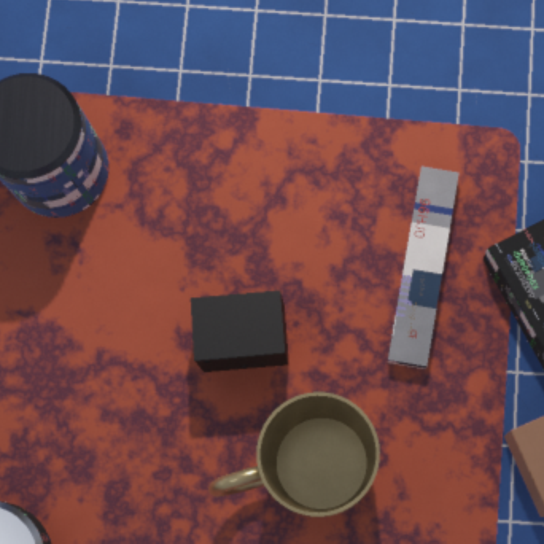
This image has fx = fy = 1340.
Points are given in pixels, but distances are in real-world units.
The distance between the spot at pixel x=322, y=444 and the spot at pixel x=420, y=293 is 12.8cm.
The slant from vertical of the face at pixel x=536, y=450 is 90°.
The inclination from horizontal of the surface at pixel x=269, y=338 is 0°.
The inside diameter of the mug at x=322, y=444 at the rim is 7.4cm.
